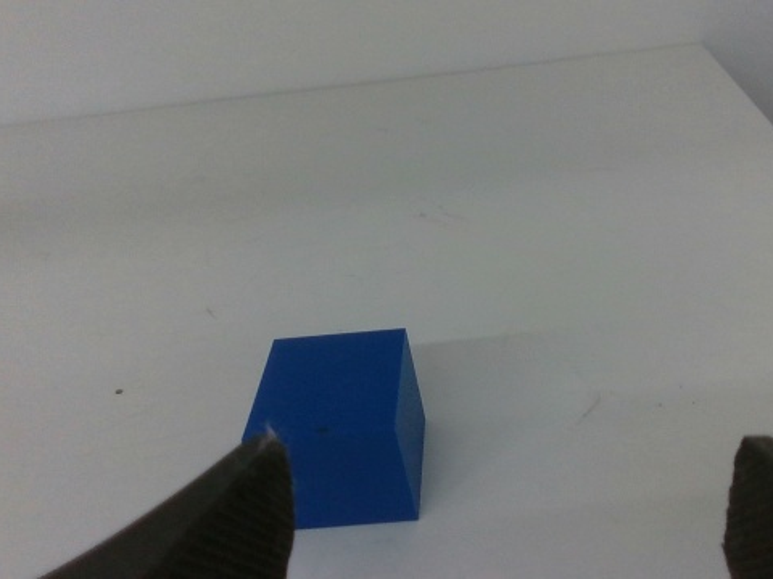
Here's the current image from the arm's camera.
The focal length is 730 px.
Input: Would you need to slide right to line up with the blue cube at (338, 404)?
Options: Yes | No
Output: No
